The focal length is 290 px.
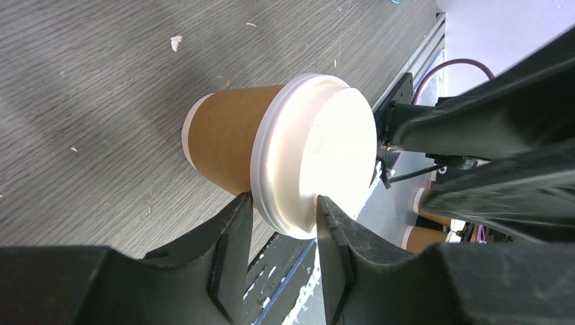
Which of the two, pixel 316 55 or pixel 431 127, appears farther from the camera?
pixel 316 55

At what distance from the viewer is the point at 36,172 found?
138 mm

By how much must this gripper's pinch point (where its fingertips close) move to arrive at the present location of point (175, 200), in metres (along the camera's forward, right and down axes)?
(0.049, -0.073, 0.007)

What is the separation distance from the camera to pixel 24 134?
13.1 cm

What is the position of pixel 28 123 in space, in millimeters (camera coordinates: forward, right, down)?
(132, -118, -19)

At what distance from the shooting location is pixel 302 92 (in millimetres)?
134

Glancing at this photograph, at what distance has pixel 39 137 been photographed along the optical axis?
0.446 feet

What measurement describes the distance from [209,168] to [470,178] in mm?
132

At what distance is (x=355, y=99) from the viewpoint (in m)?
0.148

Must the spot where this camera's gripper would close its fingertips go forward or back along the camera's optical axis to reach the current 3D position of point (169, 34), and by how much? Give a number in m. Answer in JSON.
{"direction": "forward", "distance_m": 0.023}

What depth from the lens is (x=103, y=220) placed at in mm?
165

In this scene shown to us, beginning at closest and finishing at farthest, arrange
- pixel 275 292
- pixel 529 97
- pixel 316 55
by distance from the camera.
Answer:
1. pixel 529 97
2. pixel 316 55
3. pixel 275 292

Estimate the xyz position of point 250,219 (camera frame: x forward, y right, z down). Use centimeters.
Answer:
(13.4, -1.7, 2.5)

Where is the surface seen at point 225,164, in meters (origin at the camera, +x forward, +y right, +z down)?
(0.156, -0.033, 0.000)

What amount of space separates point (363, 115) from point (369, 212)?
349mm

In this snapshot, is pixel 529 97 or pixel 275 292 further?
pixel 275 292

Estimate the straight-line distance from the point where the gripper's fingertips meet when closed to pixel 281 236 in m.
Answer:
0.164

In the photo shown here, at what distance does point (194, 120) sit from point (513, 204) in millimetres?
166

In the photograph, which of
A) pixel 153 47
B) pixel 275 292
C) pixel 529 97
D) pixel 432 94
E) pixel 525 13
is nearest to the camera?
pixel 529 97

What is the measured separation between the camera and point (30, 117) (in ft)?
0.432

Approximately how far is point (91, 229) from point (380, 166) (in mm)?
396

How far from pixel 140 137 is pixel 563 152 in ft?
0.623

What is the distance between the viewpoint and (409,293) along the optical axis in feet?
0.139

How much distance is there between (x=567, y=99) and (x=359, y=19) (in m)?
0.268

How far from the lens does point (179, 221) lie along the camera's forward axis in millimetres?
204

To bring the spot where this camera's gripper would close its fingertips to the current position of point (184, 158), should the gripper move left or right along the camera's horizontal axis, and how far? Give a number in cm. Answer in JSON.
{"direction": "left", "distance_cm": 6.7}

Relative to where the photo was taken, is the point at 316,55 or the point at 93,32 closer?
the point at 93,32
